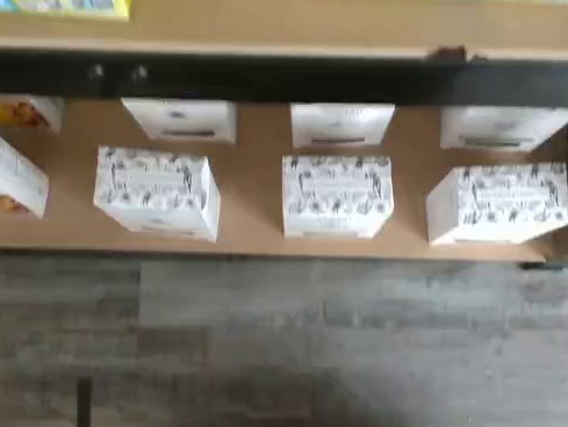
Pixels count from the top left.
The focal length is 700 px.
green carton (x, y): Green carton not visible
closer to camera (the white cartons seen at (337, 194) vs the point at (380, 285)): The white cartons seen at (337, 194)
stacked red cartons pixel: Can't see any stacked red cartons
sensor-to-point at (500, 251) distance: 949 millimeters
